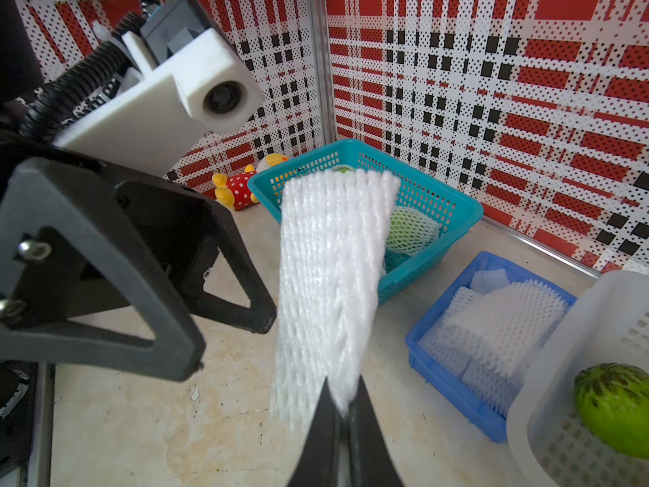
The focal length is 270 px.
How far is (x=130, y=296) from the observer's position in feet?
0.327

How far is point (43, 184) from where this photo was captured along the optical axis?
0.094 metres

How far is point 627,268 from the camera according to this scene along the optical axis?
16.46 inches

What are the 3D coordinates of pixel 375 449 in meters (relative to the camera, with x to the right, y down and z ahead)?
(0.012, 0.046, 0.066)

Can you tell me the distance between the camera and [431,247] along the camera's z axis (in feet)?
1.163

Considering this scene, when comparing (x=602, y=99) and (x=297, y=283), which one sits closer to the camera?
(x=297, y=283)

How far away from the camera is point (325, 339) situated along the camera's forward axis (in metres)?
0.098

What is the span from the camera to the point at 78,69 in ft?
0.394

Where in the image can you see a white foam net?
(332, 274)

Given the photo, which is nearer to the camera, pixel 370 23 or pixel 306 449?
pixel 306 449

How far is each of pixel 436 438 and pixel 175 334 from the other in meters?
0.318

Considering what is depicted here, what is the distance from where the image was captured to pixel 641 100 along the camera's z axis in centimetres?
32.5

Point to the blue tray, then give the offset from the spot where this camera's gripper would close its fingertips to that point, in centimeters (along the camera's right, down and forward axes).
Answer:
[449,379], offset (12.8, 8.5, 18.9)

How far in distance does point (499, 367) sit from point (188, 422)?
0.357 m

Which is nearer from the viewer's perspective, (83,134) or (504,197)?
(83,134)

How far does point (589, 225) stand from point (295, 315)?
0.559 meters

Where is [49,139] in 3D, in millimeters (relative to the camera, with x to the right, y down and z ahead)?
(-117, -41, 120)

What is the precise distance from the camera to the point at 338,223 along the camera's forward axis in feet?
0.350

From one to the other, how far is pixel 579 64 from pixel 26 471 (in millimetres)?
834
